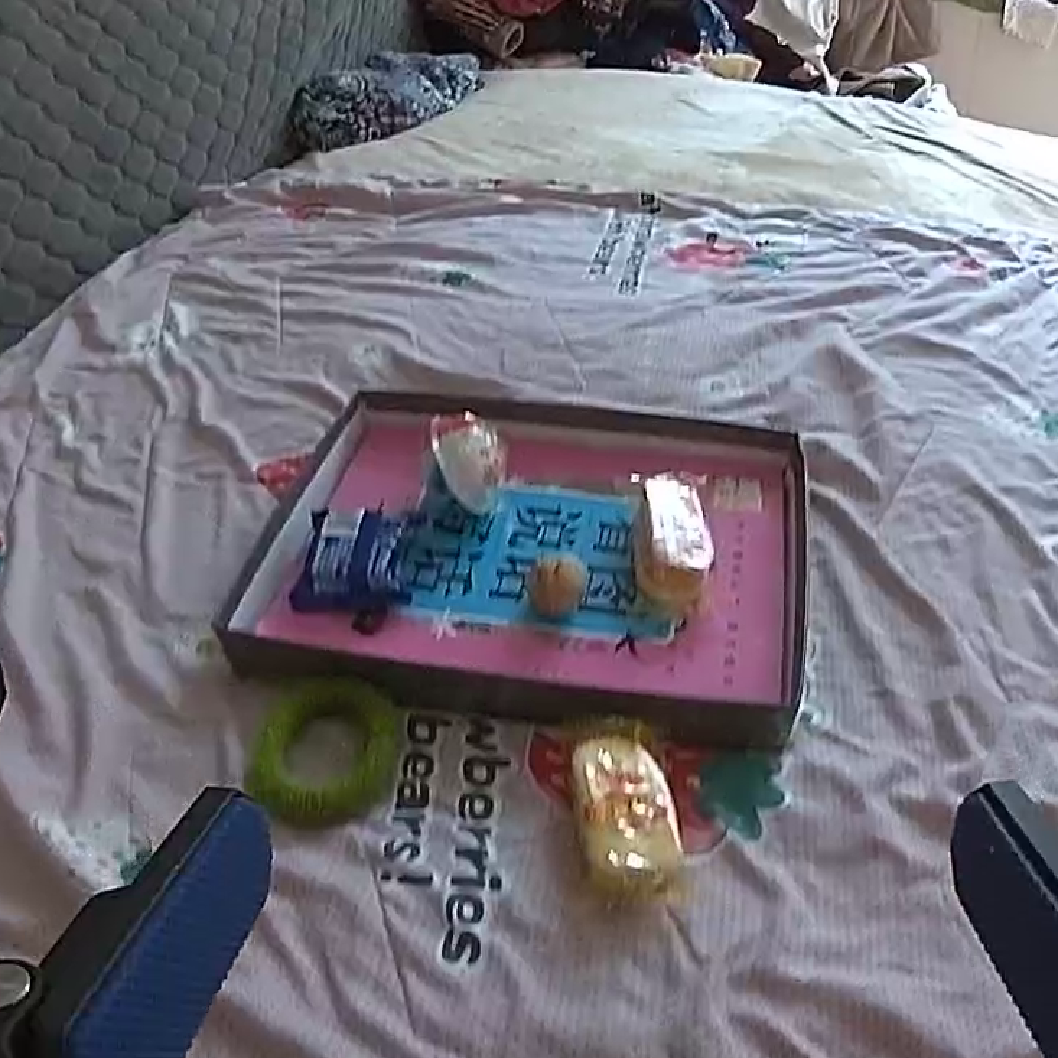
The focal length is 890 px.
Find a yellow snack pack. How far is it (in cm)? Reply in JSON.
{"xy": [624, 809], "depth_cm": 36.6}
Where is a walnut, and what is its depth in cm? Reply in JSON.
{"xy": [556, 585], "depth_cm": 47.3}
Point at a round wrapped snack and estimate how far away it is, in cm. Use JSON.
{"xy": [466, 448], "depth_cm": 52.2}
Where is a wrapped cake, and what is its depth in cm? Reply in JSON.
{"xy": [674, 531], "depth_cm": 50.0}
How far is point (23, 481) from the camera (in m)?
0.558
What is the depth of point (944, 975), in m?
0.322
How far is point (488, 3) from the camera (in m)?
1.589
